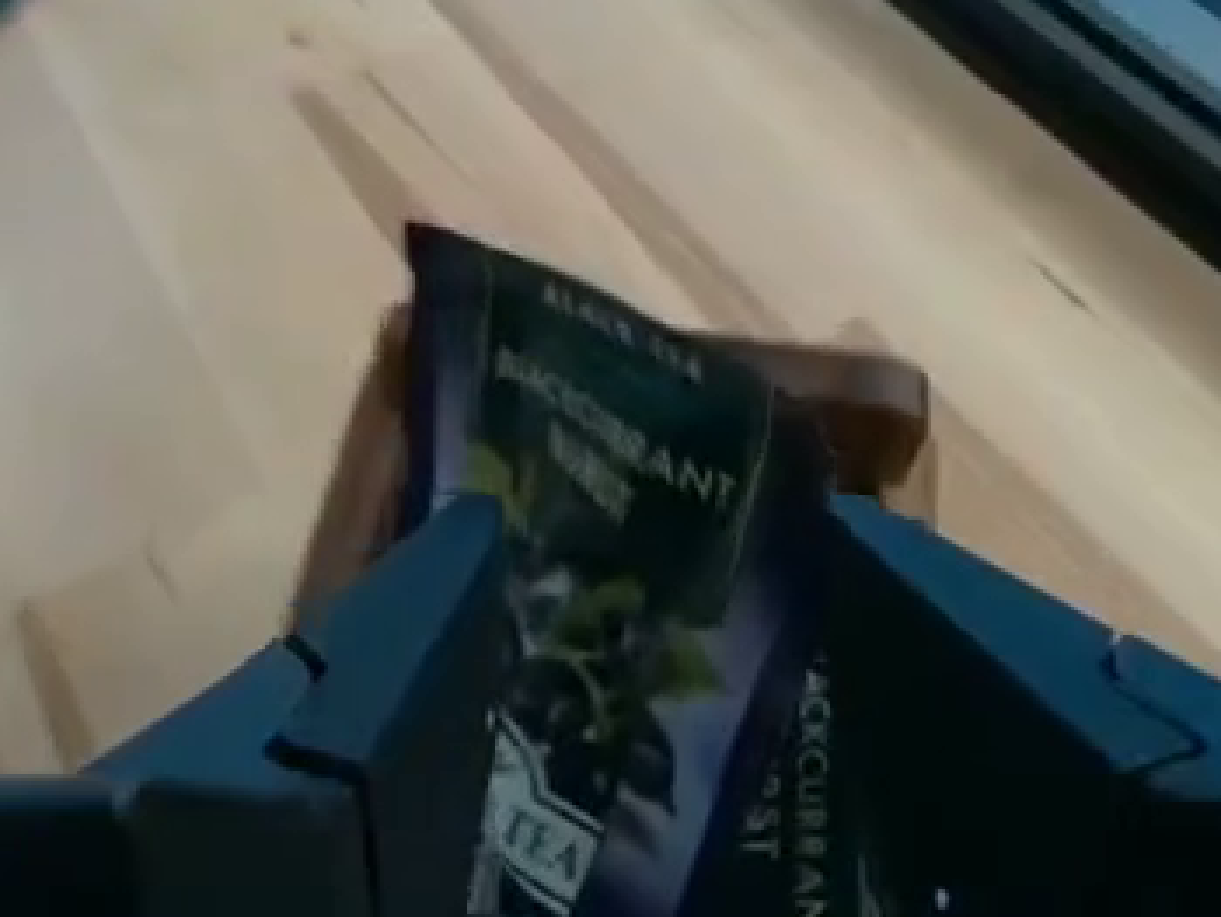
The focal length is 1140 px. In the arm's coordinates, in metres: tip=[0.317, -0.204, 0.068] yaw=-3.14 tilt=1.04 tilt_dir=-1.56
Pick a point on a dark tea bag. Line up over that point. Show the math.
Dark tea bag: at (605, 552)
Spot straight below the gripper: (673, 605)
Error right in the image: about -0.007 m
Error up in the image: about 0.007 m
Image right, in the arm's axes = (cos(yaw), sin(yaw)) = (cos(-3.14), sin(-3.14)) = (-1.000, -0.002)
Image up, in the arm's axes = (-sin(yaw), cos(yaw)) = (0.002, -1.000)
Move = error right * image right + error up * image up = -0.007 * (-1.000, -0.002) + 0.007 * (0.002, -1.000) = (0.007, -0.007) m
Target = tip + move = (0.317, -0.204) + (0.007, -0.007) = (0.324, -0.211) m
Length of the move = sqrt(0.007^2 + (-0.007)^2) = 0.010 m
Lined up already (within 0.02 m)? 0.010 < 0.02, so yes
